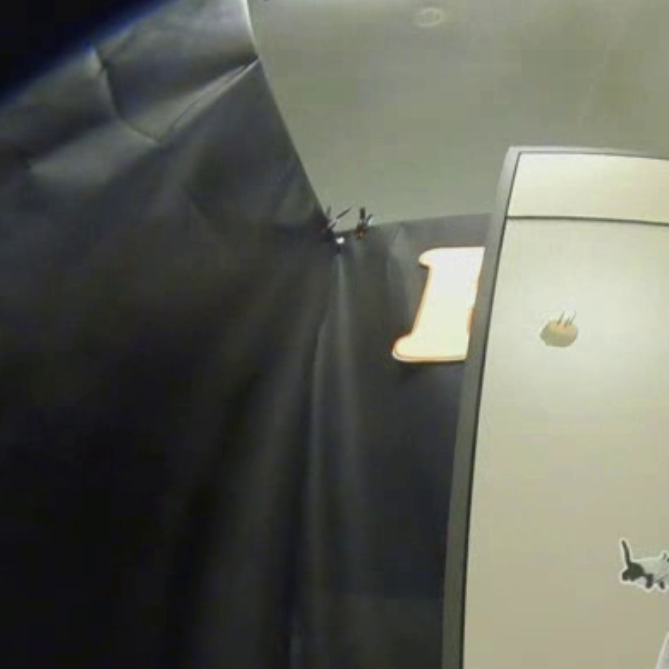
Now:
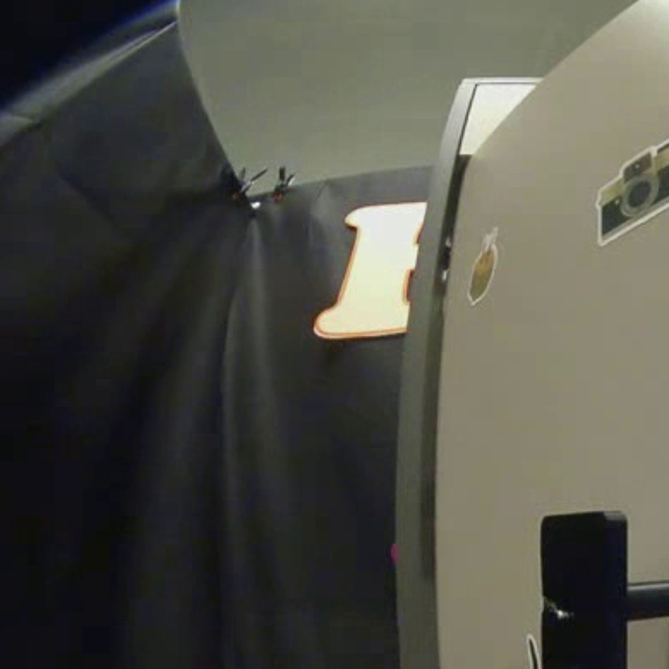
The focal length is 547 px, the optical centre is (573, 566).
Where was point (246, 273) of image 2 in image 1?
[332, 300]
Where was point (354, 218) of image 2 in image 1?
[426, 258]
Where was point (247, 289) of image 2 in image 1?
[334, 313]
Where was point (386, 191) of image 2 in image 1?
[453, 235]
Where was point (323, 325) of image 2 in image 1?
[399, 349]
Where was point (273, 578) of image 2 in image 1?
[341, 559]
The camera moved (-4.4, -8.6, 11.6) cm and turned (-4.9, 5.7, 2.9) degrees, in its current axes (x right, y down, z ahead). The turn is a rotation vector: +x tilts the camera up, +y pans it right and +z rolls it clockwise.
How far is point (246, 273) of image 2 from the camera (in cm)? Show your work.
Match in image 1: (332, 300)
Lens distortion: too large to triangulate
Depth by eye ≈ 68.8 cm
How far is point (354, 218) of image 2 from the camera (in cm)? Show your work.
Match in image 1: (426, 258)
Lens distortion: too large to triangulate
Depth by eye ≈ 68.9 cm
